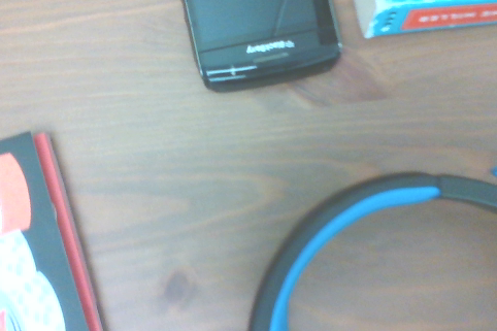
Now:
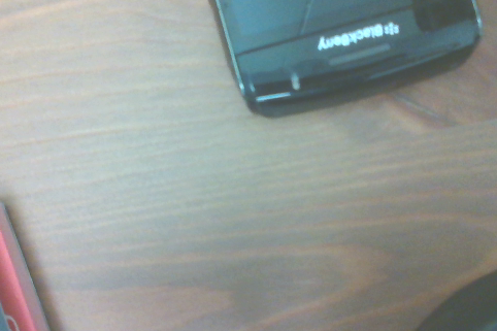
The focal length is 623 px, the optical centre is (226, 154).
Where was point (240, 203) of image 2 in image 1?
[197, 145]
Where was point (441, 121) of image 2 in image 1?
[322, 103]
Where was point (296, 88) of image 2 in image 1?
[233, 74]
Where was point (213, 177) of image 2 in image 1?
[182, 128]
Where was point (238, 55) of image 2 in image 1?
[200, 52]
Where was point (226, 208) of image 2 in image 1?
[188, 148]
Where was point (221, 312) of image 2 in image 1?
[181, 212]
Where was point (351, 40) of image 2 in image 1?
[266, 49]
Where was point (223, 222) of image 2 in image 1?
[186, 156]
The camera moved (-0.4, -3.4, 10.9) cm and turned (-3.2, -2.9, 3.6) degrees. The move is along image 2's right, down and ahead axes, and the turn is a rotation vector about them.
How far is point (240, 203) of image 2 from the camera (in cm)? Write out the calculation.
Match in image 1: (197, 145)
Lens distortion: small
With the camera's turn undone = (197, 145) rotated by (3.2, 2.9, -3.6) degrees = (227, 111)
Shift in y = 111 - 203 = -92 px
Pixels from centre = 111 - 154 = -43 px
Depth = (focal length * move down - pixels from centre * move ahead) / shift = (623 * (-3.4) - (-43) * 10.9) / (-92) = (-2118.2 - (-468.7)) / (-92) = -1649.5 / (-92) = 17.9 cm
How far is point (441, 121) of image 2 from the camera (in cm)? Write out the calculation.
Match in image 1: (322, 103)
Lens distortion: small
With the camera's turn undone = (322, 103) rotated by (3.2, 2.9, -3.6) degrees = (351, 60)
Shift in x = 351 - 441 = -90 px
Pixels from centre = 351 - 226 = 125 px
Depth = (focal length * move right - pixels from centre * move ahead) / shift = (623 * (-0.4) - 125 * 10.9) / (-90) = (-249.2 - 1362.5) / (-90) = -1611.7 / (-90) = 17.9 cm
